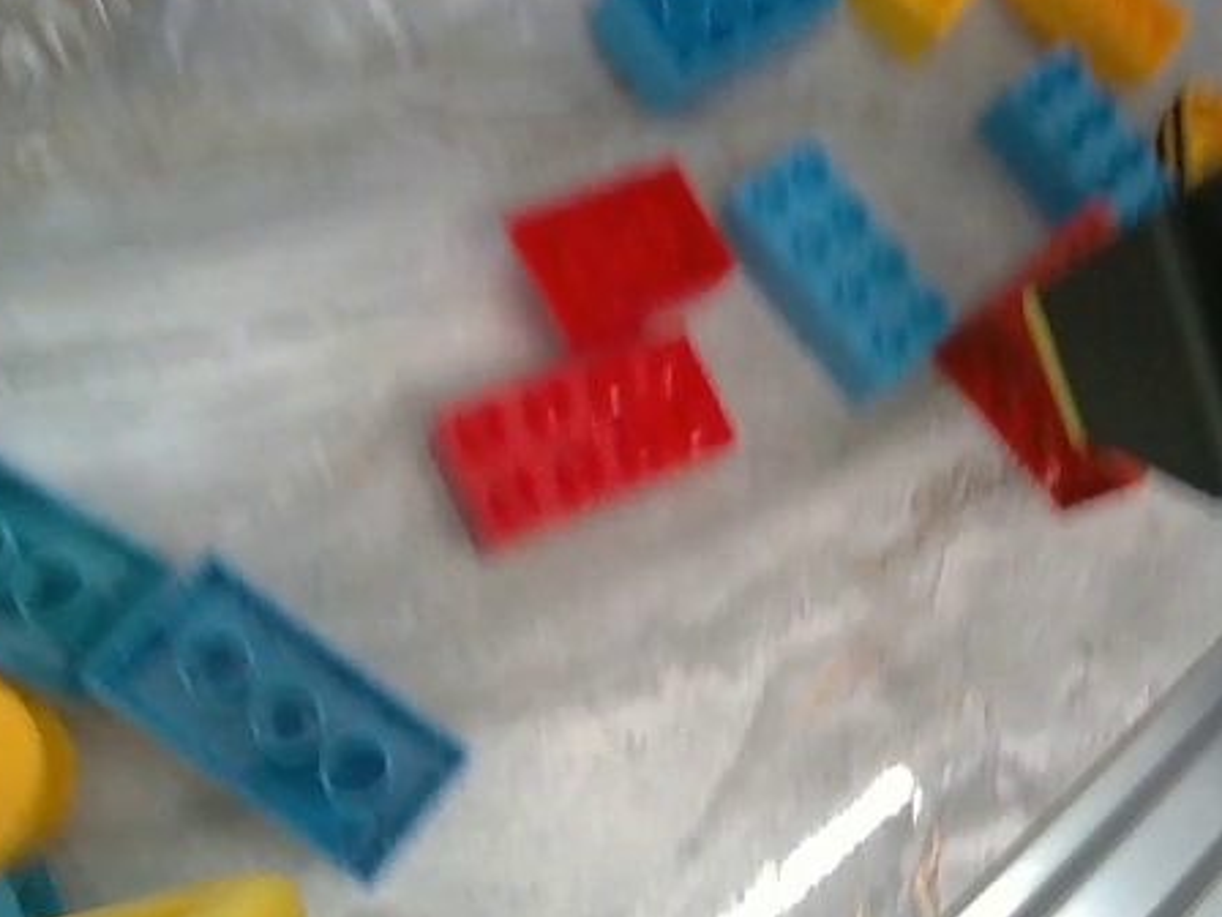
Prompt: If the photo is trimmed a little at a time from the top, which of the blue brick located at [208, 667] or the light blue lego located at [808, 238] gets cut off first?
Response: the light blue lego

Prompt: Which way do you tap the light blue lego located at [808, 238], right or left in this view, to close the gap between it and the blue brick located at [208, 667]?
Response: left

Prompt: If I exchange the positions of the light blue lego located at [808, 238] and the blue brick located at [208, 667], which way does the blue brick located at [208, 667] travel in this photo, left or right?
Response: right

